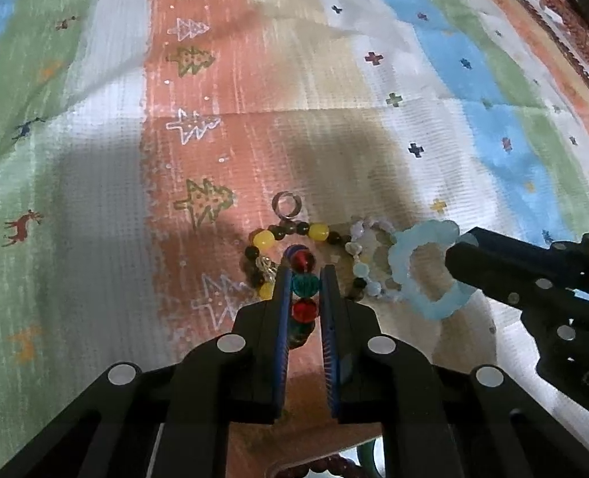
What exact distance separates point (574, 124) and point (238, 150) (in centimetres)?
53.3

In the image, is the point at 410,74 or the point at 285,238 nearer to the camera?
the point at 285,238

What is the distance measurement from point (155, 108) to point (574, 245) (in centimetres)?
29.7

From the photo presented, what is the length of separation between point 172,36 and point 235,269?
240mm

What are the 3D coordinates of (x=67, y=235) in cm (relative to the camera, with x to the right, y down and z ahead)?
(-15.5, 0.2, 20.5)

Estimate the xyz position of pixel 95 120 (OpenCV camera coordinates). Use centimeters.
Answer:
(-15.7, -8.8, 23.2)

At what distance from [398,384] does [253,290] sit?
164mm

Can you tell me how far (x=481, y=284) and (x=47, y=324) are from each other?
0.801 ft

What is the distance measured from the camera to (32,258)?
0.19m

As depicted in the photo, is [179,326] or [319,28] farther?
[319,28]

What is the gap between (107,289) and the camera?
0.660 ft

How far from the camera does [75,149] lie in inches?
8.85

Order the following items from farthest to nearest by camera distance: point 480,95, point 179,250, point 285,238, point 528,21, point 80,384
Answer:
point 528,21
point 480,95
point 285,238
point 179,250
point 80,384

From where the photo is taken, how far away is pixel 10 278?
0.18 m

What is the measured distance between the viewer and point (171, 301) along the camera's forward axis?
210 millimetres

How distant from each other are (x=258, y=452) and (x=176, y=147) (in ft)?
0.72

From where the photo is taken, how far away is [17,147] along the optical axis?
19.7 centimetres

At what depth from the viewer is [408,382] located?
0.07 m

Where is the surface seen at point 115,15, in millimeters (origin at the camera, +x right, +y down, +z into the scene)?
(-194, -228, 280)

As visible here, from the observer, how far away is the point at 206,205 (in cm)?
23.8

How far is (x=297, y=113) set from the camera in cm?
28.3

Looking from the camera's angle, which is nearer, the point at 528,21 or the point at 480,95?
the point at 480,95

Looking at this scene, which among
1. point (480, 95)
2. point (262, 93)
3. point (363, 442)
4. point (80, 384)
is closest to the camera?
point (363, 442)
